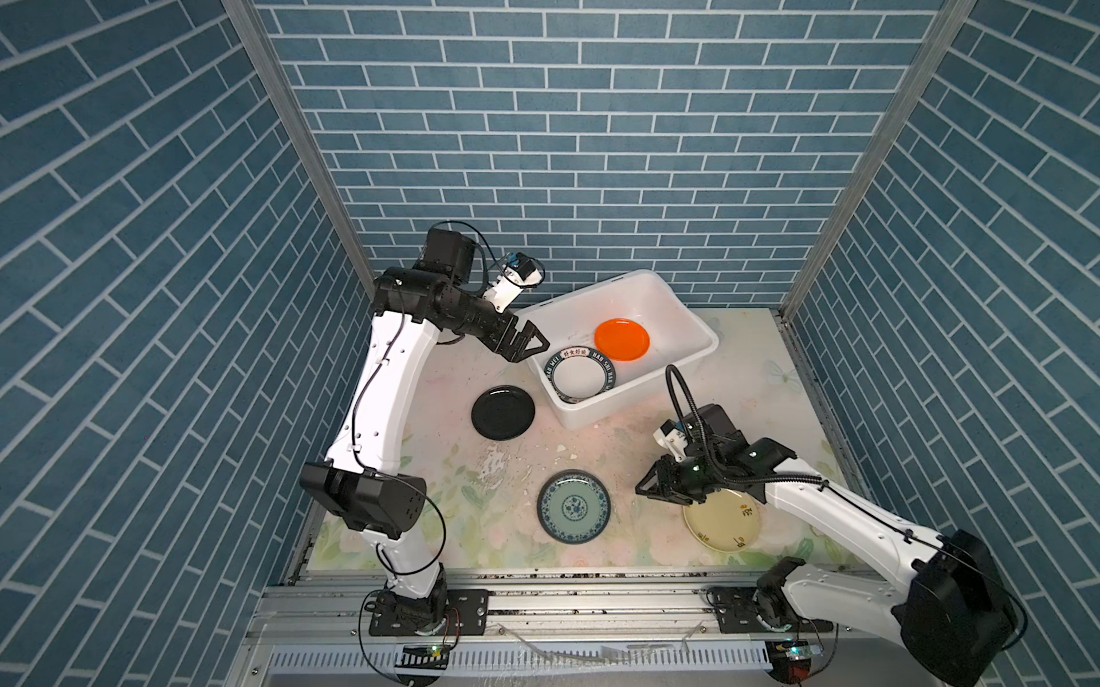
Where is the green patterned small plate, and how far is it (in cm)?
(573, 506), 87.0 cm
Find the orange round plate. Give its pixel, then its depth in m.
(619, 339), 1.153 m
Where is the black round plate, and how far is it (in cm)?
(499, 412), 99.4 cm
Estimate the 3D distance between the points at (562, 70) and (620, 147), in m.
0.190
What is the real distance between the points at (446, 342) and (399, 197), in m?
0.558
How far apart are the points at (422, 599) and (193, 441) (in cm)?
41.7
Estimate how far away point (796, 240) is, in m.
1.089
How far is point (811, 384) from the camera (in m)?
1.132
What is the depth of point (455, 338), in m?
0.629
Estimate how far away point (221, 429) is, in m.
0.670
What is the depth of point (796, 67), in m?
0.793
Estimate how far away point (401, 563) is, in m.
0.564
